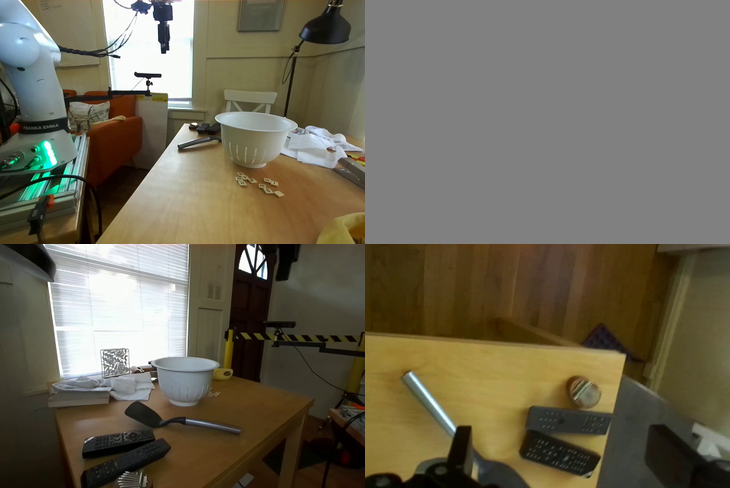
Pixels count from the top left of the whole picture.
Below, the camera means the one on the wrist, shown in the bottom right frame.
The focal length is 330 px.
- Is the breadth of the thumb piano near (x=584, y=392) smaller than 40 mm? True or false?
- False
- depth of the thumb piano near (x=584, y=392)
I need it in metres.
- 0.551 m, roughly.
